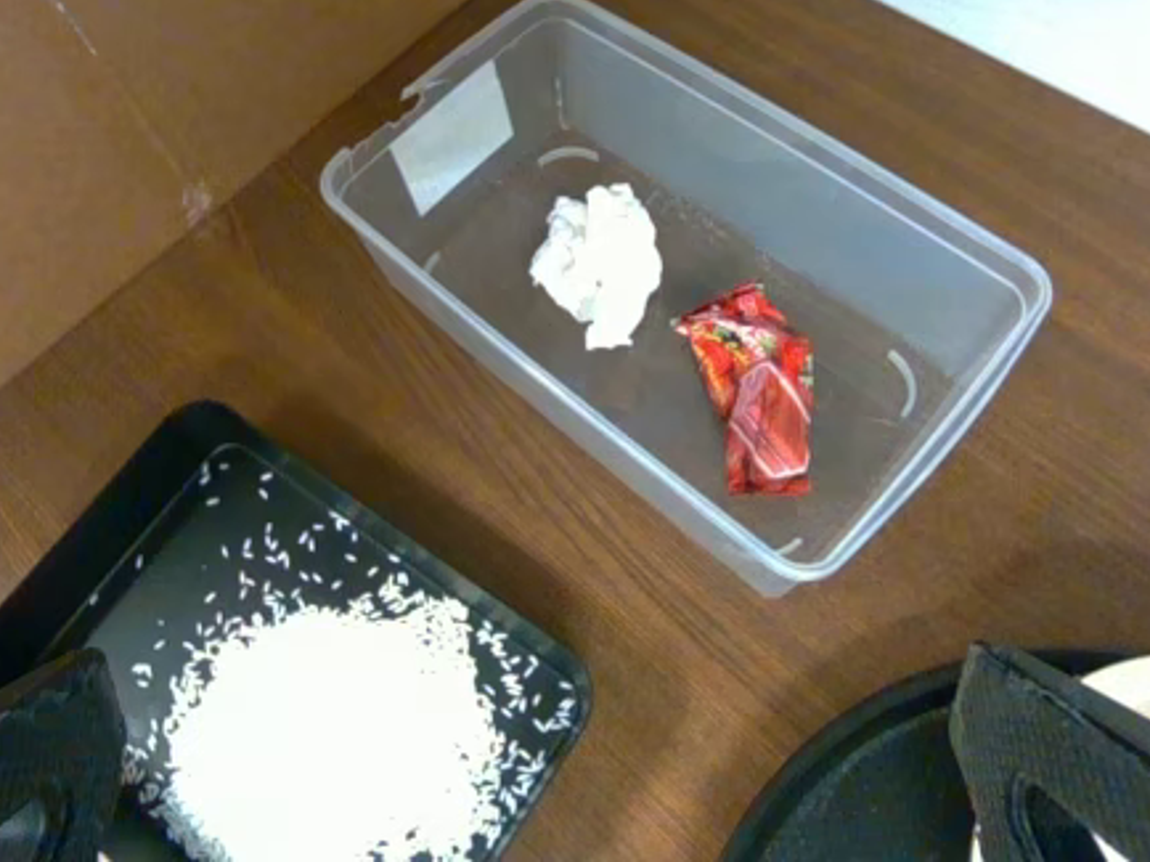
1. What is the true length of the white sticker, not its size in pixels? Round it.
roughly 3 in
2. What depth does the camera see the red wrapper at? Round it.
roughly 18 in
